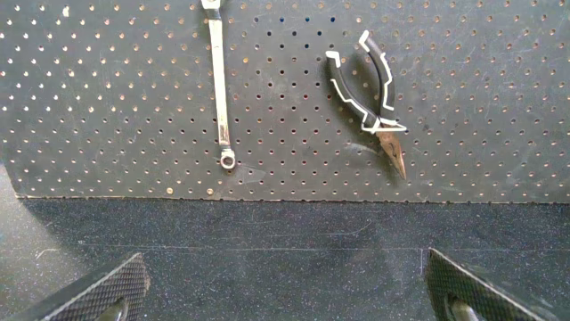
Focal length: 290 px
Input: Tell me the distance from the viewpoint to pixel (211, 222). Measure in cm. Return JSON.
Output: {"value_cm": 33}
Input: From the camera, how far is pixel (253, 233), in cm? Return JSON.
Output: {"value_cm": 32}
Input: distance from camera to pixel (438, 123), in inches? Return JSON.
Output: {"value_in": 13}
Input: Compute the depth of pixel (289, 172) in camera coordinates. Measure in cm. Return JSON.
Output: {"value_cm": 35}
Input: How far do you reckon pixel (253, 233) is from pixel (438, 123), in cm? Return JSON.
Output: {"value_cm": 24}
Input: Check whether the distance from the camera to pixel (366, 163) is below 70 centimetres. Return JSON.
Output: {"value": true}
